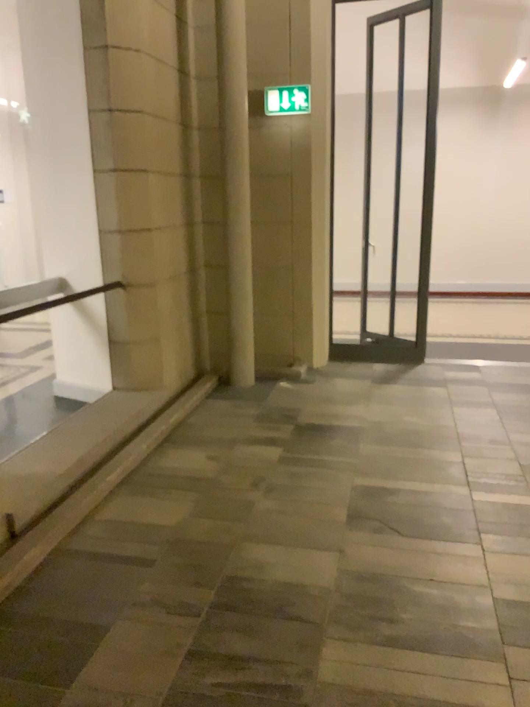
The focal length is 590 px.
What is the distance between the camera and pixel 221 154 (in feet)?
14.8

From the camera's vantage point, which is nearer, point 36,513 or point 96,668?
point 96,668

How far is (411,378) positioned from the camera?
4.93 metres

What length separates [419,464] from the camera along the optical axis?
11.1 feet

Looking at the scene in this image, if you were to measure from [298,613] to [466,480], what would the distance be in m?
1.40

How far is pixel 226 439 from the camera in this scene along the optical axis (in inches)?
150

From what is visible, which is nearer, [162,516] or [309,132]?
[162,516]

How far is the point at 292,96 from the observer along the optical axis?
189 inches

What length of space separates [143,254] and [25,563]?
2.41 meters

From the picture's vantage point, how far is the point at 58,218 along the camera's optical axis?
4.33m

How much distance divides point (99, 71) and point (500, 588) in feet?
12.3

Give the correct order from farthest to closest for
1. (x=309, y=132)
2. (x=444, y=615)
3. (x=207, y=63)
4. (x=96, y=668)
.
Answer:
(x=309, y=132) > (x=207, y=63) > (x=444, y=615) > (x=96, y=668)

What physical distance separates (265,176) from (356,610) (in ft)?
12.1

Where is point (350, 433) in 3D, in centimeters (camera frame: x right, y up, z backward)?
(56, -57, -384)

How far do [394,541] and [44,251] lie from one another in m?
3.24

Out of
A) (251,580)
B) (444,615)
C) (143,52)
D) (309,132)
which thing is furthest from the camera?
(309,132)

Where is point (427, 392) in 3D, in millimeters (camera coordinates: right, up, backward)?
(1268, -359, -4586)

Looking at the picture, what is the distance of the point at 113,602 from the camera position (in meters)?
2.26

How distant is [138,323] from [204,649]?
2725mm

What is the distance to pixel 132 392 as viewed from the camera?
4441mm

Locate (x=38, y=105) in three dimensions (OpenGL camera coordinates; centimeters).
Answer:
(-158, 169, -416)

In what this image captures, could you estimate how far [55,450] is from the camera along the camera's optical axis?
3.33m

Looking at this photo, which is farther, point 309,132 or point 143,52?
point 309,132
